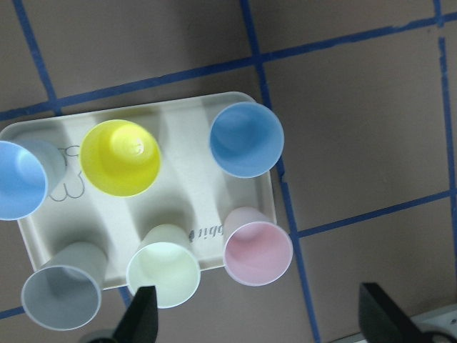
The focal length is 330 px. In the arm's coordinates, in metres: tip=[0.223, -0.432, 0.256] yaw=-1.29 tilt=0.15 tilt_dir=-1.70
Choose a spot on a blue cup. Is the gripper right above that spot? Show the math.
Blue cup: pixel (246, 135)
Spot straight below the gripper: (212, 183)
Error right in the picture ~ 0.040 m
Error up in the picture ~ 0.060 m
Picture right, in the arm's axes = (cos(yaw), sin(yaw)) = (cos(-1.29), sin(-1.29)) = (0.277, -0.961)
Picture up, in the arm's axes = (-sin(yaw), cos(yaw)) = (0.961, 0.277)
Move = error right * picture right + error up * picture up = 0.040 * (0.277, -0.961) + 0.060 * (0.961, 0.277) = (0.069, -0.022) m
Target = tip + move = (0.223, -0.432) + (0.069, -0.022) = (0.292, -0.454) m
Distance to move = sqrt(0.069**2 + (-0.022)**2) = 0.072 m
Lined up (within 0.02 m)? 0.072 >= 0.02, so no
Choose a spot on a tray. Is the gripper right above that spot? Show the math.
Tray: pixel (193, 194)
Spot straight below the gripper: (212, 183)
Error right in the picture ~ -0.025 m
Error up in the picture ~ -0.014 m
Picture right, in the arm's axes = (cos(yaw), sin(yaw)) = (cos(-1.29), sin(-1.29)) = (0.277, -0.961)
Picture up, in the arm's axes = (-sin(yaw), cos(yaw)) = (0.961, 0.277)
Move = error right * picture right + error up * picture up = -0.025 * (0.277, -0.961) + (-0.014) * (0.961, 0.277) = (-0.020, 0.020) m
Target = tip + move = (0.223, -0.432) + (-0.020, 0.020) = (0.203, -0.412) m
Distance to move = sqrt((-0.020)**2 + 0.020**2) = 0.028 m
Lined up (within 0.02 m)? 0.028 >= 0.02, so no
